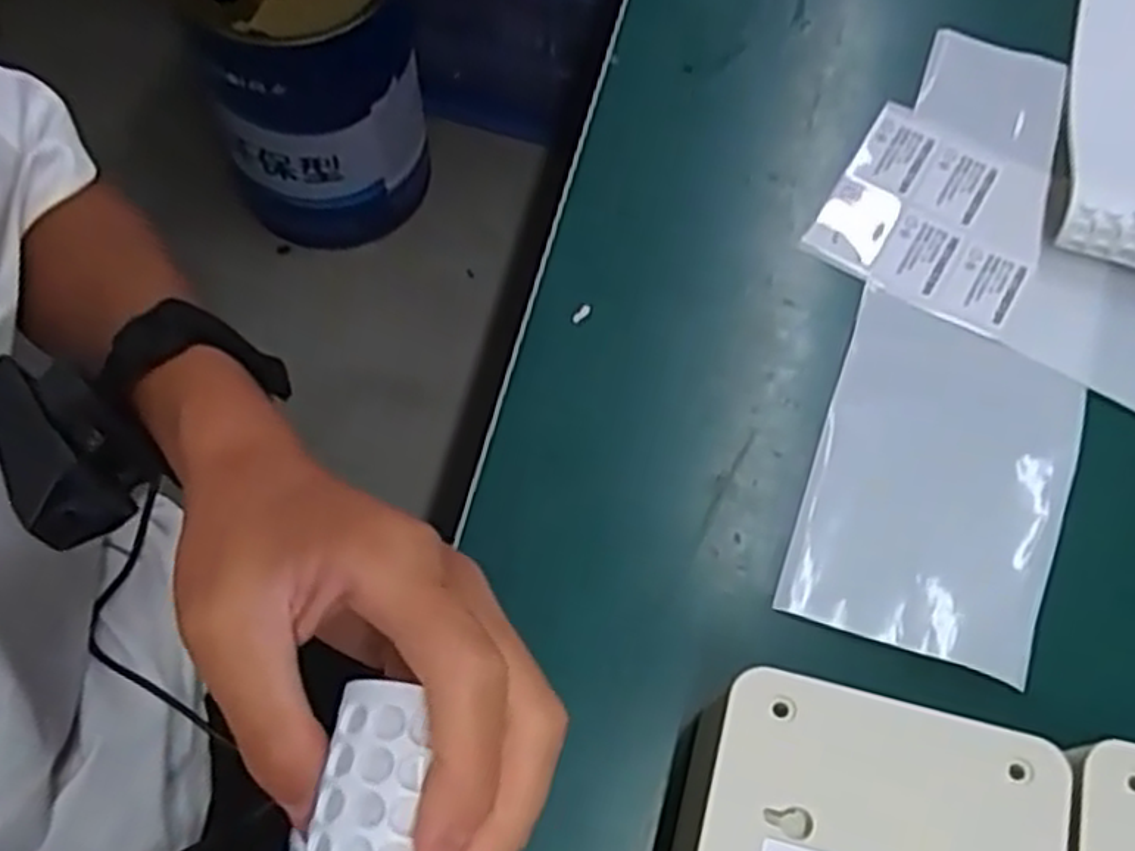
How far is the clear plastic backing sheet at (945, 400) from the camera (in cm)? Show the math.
Opposite edges: (966, 37), (916, 655)
Real span ≈ 25.4 cm
Apparent span = √((966 − 916)² + (655 − 37)²) = 620 px
Focal length ≈ 980 px
Distance = focal length × real span / apparent span = 980 × 25.4 / 620 = 40.1 cm
